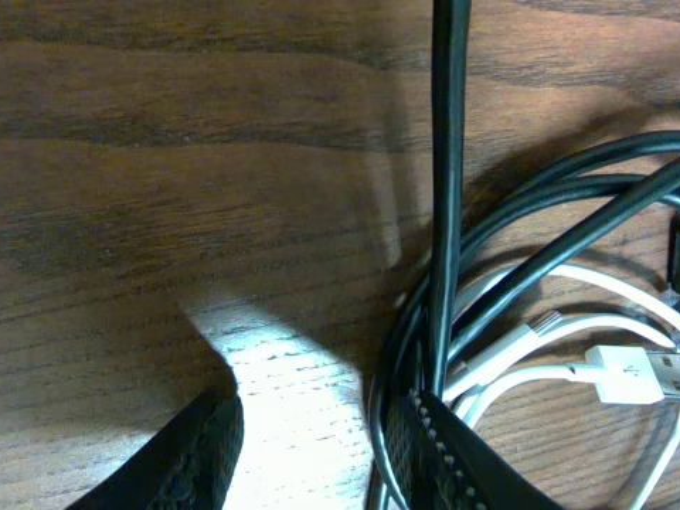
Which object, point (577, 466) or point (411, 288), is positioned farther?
point (577, 466)

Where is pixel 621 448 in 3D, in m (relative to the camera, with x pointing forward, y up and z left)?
(0.144, -0.059, -0.086)

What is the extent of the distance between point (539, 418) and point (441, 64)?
0.10m

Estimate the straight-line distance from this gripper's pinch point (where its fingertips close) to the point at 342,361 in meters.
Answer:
0.01

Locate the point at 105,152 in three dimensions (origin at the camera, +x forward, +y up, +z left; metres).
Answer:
(0.073, 0.017, 0.038)

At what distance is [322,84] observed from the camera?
3.17 inches

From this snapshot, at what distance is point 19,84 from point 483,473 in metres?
0.09

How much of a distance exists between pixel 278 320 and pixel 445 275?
3.5 centimetres

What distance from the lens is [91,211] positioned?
7.5 centimetres

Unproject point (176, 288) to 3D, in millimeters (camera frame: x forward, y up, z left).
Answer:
(84, -6, 31)

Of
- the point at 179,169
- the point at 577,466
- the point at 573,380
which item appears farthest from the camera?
the point at 577,466

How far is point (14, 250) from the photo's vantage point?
2.90 inches

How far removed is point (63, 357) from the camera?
82 millimetres

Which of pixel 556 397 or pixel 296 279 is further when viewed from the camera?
pixel 556 397

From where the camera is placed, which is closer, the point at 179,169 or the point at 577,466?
the point at 179,169

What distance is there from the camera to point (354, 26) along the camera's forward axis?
79 mm

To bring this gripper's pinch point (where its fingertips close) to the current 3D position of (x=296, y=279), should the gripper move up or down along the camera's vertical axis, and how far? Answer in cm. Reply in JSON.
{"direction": "up", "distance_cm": 2.9}

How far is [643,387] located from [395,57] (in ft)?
0.34

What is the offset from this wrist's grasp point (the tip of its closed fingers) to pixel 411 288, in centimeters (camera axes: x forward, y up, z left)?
(0.6, 2.7, -2.1)

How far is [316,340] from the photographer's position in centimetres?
9.8

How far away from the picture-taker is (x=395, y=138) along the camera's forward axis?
88 millimetres

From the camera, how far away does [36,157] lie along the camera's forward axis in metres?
0.07

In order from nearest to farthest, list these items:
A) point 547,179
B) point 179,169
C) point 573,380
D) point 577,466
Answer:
1. point 179,169
2. point 547,179
3. point 573,380
4. point 577,466

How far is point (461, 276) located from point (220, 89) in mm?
63

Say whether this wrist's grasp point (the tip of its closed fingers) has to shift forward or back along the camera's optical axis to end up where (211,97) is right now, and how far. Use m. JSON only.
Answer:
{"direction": "back", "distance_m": 0.019}

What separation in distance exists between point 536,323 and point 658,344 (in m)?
0.04

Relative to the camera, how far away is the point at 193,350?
3.53 inches
